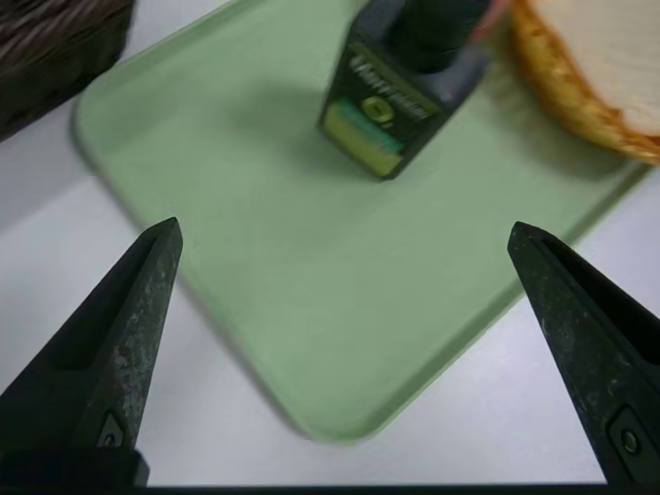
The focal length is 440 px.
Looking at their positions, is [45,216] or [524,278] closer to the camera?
[524,278]

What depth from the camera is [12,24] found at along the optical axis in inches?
6.77

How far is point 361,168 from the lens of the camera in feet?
0.963

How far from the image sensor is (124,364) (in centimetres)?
8.1

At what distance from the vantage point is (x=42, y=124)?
264 millimetres

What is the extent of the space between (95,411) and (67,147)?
246mm

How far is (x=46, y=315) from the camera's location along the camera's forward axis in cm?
24.2

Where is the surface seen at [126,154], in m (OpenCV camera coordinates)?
(-0.125, -0.057, 0.267)

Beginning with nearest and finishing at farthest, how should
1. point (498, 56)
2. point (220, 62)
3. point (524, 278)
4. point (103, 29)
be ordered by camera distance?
point (524, 278) < point (103, 29) < point (220, 62) < point (498, 56)

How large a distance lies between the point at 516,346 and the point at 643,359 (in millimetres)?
225

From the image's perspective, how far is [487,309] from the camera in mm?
290

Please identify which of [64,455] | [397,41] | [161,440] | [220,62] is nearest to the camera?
[64,455]

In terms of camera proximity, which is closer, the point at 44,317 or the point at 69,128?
the point at 44,317

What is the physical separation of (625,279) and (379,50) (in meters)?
0.243

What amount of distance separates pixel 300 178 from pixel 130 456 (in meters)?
0.236

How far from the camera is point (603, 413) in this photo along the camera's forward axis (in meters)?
0.086

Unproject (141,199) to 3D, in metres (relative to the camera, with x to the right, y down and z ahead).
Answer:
(-0.114, -0.029, 0.263)

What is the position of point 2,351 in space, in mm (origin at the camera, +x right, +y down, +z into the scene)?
(-181, 58, 234)

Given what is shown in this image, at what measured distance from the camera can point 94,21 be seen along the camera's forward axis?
0.186m

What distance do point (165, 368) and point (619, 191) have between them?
32.9cm

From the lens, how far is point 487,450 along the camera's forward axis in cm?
27.2

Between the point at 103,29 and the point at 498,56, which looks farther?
the point at 498,56

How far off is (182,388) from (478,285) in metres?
0.194
